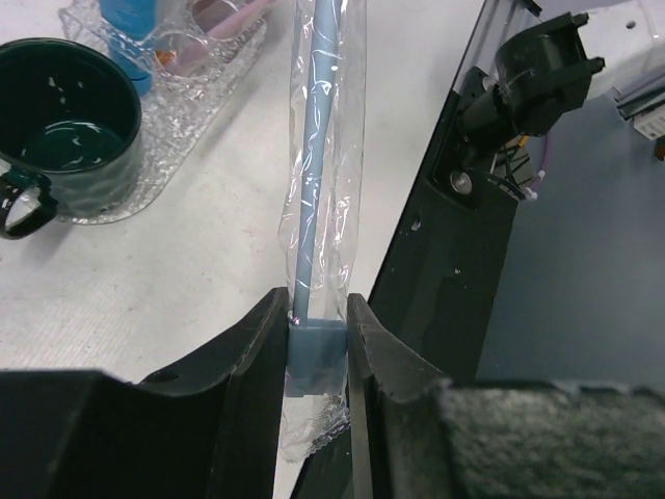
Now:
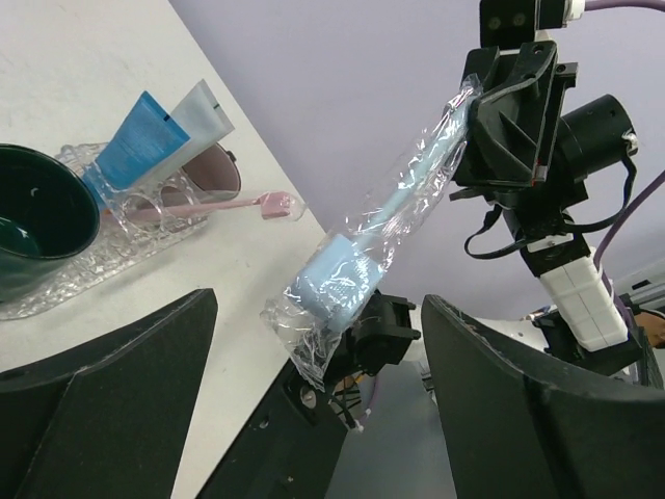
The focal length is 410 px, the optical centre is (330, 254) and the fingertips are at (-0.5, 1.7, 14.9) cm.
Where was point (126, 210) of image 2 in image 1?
[174, 55]
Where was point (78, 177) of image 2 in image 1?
[88, 47]
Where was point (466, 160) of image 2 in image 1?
out of view
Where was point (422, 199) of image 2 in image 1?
out of view
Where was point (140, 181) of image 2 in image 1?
[161, 13]
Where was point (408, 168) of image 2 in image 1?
out of view
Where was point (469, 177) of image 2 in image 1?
out of view
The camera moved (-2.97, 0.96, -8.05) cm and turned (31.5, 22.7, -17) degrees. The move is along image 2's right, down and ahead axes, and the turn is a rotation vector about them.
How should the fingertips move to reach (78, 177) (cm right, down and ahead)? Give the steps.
In image 1: (88, 47)
Lens distortion: small
Corrected for the turn = (88, 47) rotated by (-31.5, -22.7, 17) degrees = (-71, 168)
Disparity in x = -71 - 78 = -149 px
Pixels from centre = -71 - 330 = -401 px
Depth = (focal length · move right - pixels from centre · move ahead) / disparity = (410 · (-2.97) - (-401) · (-8.05)) / (-149) = (-1217.7 - 3228.05) / (-149) = -4445.75 / (-149) = 29.8 cm
Right of the camera ≈ -18.5 cm
Down from the camera ≈ -5.7 cm
Offset = (right, down, depth) - fingertips = (-18.5, -5.7, 29.8) - (-0.5, 1.7, 14.9) = (-18.0, -7.4, 14.9) cm
Between the fingers? no
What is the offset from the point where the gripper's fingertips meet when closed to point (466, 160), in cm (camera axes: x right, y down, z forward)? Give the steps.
In image 1: out of view, so can't triangulate
Depth by eye ≈ 27.3 cm
Right of the camera = (x - centre x) · depth / focal length = (466 - 330) · 27.3 / 410 = 9.1 cm
Down from the camera = (y - centre y) · depth / focal length = (160 - 254) · 27.3 / 410 = -6.3 cm
Offset = (right, down, depth) - fingertips = (9.1, -6.3, 27.3) - (-0.5, 1.7, 14.9) = (9.6, -8.0, 12.4) cm
Between the fingers? no
